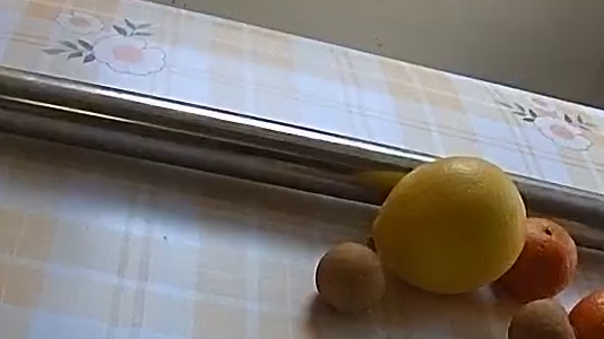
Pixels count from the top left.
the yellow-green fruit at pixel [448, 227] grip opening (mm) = 63
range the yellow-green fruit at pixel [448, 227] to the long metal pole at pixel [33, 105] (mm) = 177
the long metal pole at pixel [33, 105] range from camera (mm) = 352
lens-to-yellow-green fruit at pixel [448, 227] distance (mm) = 322
